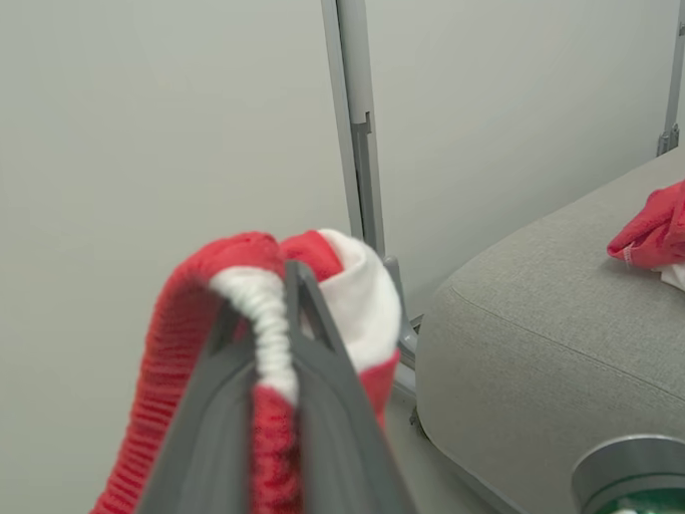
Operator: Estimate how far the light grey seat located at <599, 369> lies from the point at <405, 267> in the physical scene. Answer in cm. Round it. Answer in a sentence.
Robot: The vector from the point at <405, 267> to the light grey seat located at <599, 369> has a length of 50cm.
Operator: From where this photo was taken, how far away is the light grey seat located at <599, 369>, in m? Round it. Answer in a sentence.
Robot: Looking through the camera, the light grey seat located at <599, 369> is about 0.46m away.
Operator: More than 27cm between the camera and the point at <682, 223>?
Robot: Yes.
